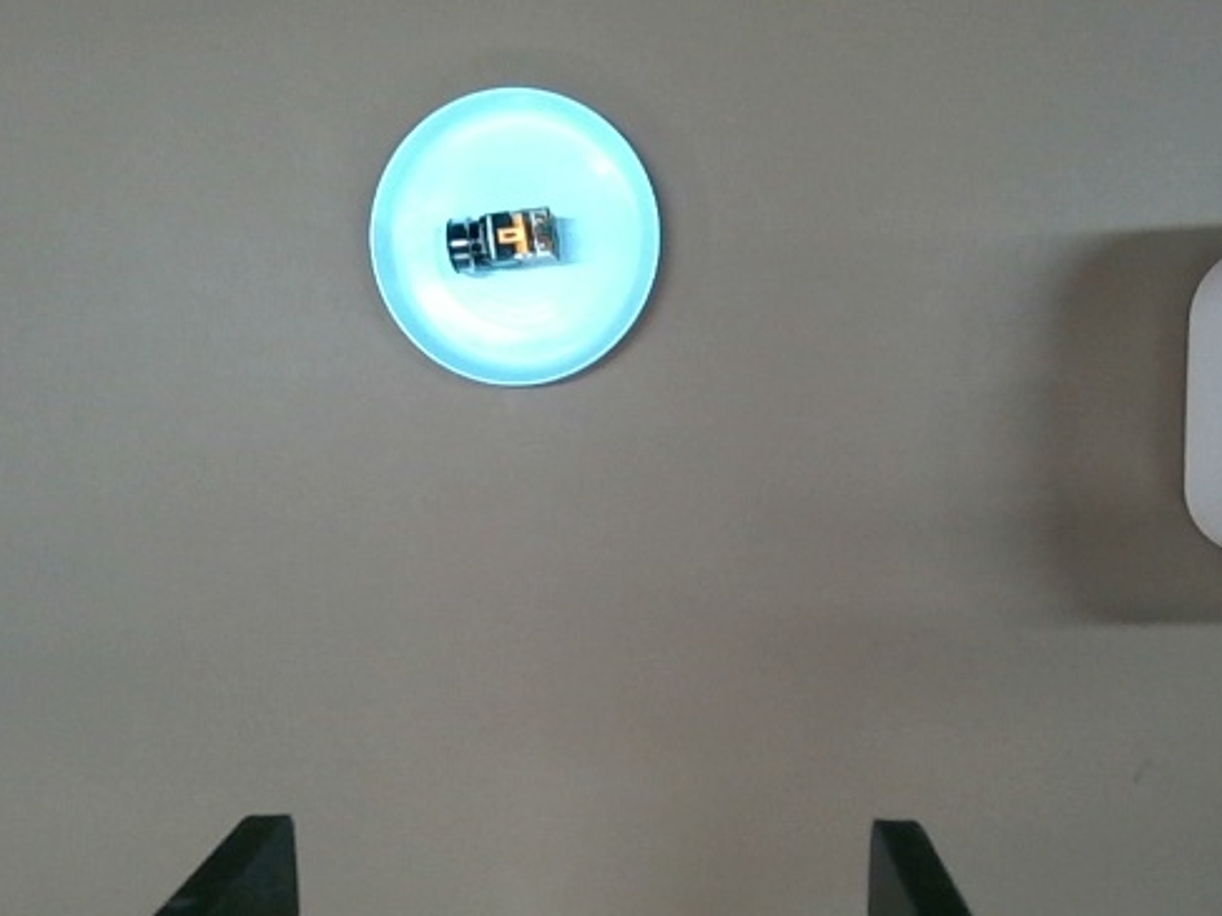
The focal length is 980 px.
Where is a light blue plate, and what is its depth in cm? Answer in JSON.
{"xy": [500, 149], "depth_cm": 62.2}
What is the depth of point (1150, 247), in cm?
62.0
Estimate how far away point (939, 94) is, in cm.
61.4
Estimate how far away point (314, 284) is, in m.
0.64
